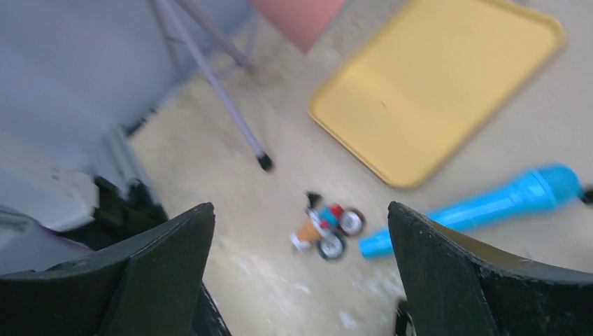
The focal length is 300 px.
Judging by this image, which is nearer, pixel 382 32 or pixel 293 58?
pixel 382 32

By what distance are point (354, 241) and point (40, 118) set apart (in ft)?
2.07

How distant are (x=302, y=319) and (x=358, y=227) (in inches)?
5.45

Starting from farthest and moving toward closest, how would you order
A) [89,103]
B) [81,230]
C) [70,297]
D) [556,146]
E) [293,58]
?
[89,103] > [293,58] > [81,230] > [556,146] > [70,297]

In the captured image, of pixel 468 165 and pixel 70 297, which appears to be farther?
pixel 468 165

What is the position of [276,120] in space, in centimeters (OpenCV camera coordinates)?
(-4.4, -8.8, 52.0)

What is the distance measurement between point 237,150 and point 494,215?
387 millimetres

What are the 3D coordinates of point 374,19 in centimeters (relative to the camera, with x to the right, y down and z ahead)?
(12.5, -26.5, 52.4)

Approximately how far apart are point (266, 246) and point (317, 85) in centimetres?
27.7

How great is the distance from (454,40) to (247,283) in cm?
47.1

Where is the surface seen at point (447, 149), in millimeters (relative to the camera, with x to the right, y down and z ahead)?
(191, -30, 398)

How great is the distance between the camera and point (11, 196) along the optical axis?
323mm

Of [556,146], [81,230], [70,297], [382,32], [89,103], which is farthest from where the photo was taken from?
[89,103]

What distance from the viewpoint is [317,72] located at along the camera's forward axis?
0.53 meters

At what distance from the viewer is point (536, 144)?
364 millimetres

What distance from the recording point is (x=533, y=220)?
0.34m

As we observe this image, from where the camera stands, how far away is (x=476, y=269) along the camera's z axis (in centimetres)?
7.5

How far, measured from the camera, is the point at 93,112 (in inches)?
24.73

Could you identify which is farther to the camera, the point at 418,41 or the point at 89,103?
the point at 89,103

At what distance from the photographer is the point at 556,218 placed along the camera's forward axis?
331 millimetres

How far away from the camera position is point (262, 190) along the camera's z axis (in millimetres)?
479

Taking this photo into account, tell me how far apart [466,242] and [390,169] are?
1.085 ft

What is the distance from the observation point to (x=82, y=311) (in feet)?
0.20
